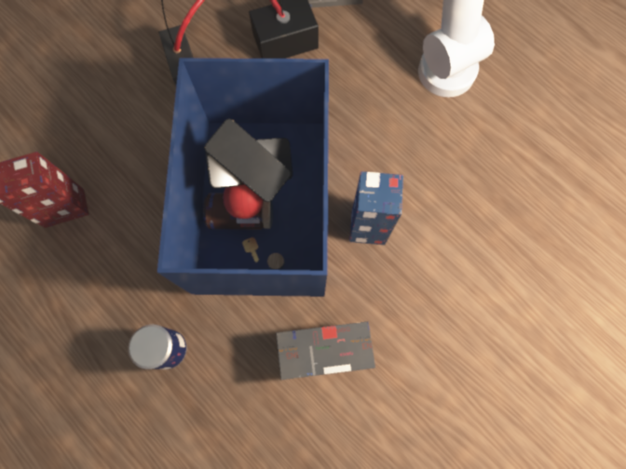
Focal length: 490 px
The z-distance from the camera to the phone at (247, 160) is 32.9 inches.
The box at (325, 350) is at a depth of 33.3 inches.
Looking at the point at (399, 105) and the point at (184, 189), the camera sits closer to the point at (184, 189).
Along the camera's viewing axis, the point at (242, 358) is 36.4 inches out.
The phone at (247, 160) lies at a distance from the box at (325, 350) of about 13.9 inches.
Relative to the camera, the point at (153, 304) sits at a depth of 37.6 inches.
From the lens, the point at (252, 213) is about 34.6 inches away.
